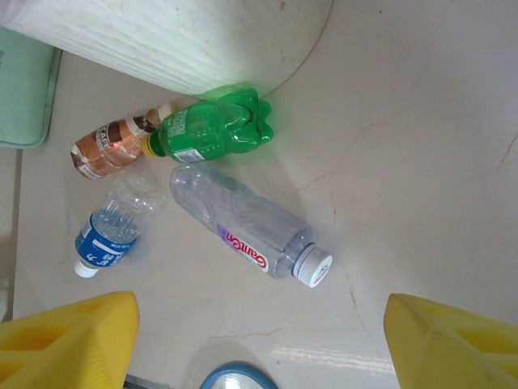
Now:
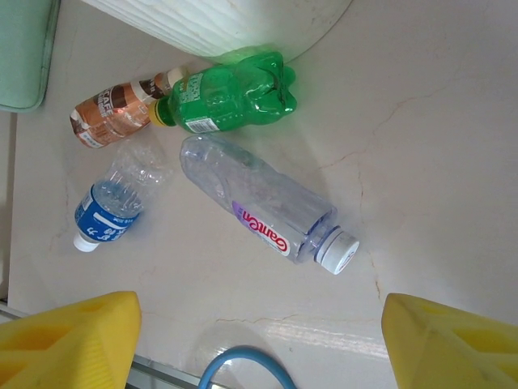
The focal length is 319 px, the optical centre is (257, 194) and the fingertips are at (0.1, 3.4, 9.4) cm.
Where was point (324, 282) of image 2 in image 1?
[304, 295]
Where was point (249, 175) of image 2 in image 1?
[231, 199]
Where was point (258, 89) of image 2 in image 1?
[236, 122]
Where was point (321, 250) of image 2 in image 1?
[297, 265]
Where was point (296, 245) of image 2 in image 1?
[274, 261]
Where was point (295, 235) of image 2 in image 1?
[273, 252]
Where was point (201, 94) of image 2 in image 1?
[186, 128]
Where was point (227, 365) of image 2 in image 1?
[221, 381]
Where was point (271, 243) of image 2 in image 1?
[252, 261]
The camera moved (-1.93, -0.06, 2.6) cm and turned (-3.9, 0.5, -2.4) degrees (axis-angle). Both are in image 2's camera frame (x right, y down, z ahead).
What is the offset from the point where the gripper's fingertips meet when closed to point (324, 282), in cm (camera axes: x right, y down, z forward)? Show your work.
Match in image 1: (304, 295)
Lens distortion: small
Without the rotation = (304, 295) rotated by (3.9, -0.5, 2.4) degrees = (297, 273)
Parallax in x = 297 - 324 = -27 px
Pixels from centre = 297 - 257 = 40 px
Depth = (focal length * move right - pixels from centre * move ahead) / parallax = (319 * (-1.93) - 40 * 2.6) / (-27) = (-615.67 - 104) / (-27) = -719.67 / (-27) = 26.7 cm
Right of the camera = (x - centre x) * depth / focal length = (324 - 257) * 26.7 / 319 = 5.6 cm
Down from the camera = (y - centre y) * depth / focal length = (282 - 194) * 26.7 / 319 = 7.4 cm
Offset = (right, down, depth) - fingertips = (5.6, 7.4, 26.7) - (0.1, 3.4, 9.4) = (5.5, 4.0, 17.3) cm
Between the fingers? no
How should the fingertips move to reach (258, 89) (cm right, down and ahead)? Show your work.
Match in image 1: (236, 122)
Lens distortion: small
Without the rotation = (236, 122) rotated by (3.9, -0.5, 2.4) degrees = (236, 98)
Parallax in x = 236 - 258 = -22 px
Pixels from centre = 236 - 257 = -21 px
Depth = (focal length * move right - pixels from centre * move ahead) / parallax = (319 * (-1.93) - (-21) * 2.6) / (-22) = (-615.67 - (-54.6)) / (-22) = -561.07 / (-22) = 25.5 cm
Right of the camera = (x - centre x) * depth / focal length = (258 - 257) * 25.5 / 319 = 0.1 cm
Down from the camera = (y - centre y) * depth / focal length = (89 - 194) * 25.5 / 319 = -8.4 cm
Offset = (right, down, depth) - fingertips = (0.1, -8.4, 25.5) - (0.1, 3.4, 9.4) = (0.0, -11.8, 16.1) cm
Between the fingers? no
